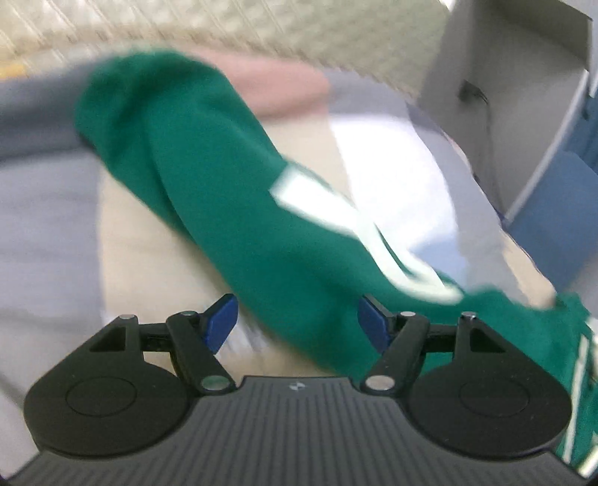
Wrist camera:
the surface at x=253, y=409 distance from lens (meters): 0.051
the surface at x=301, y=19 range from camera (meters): 0.453
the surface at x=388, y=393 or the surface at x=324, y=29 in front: surface at x=388, y=393
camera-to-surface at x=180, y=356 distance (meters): 0.072
